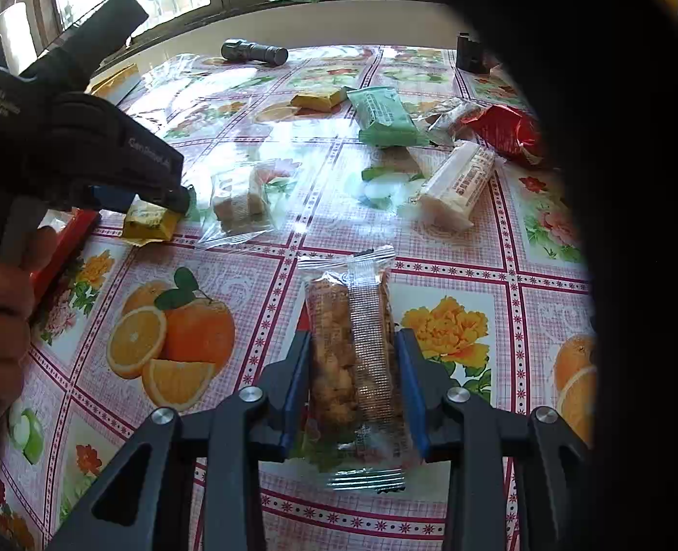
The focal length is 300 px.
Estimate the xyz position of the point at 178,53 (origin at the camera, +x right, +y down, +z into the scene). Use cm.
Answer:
(-72.9, -96.8, 90.2)

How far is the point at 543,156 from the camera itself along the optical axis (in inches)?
6.22

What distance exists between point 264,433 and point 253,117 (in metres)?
0.292

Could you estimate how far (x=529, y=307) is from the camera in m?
0.125

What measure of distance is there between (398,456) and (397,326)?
56 millimetres

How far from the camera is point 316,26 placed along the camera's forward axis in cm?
80.8

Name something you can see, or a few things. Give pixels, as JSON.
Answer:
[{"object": "clear-wrapped snack bar", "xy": [351, 363]}]

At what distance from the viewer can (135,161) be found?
0.301 ft

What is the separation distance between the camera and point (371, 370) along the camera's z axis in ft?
0.342

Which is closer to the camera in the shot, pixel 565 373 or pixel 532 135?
pixel 565 373

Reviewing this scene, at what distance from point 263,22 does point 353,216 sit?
3.784ft

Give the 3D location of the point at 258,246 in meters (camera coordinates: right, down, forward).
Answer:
(-0.045, -0.016, 0.164)

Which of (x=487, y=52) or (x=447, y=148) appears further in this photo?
(x=487, y=52)

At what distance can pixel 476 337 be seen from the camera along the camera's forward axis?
4.77 inches

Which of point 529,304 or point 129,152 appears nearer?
point 129,152

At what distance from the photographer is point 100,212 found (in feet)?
0.678

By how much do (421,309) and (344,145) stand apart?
147mm

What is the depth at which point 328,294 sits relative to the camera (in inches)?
4.60
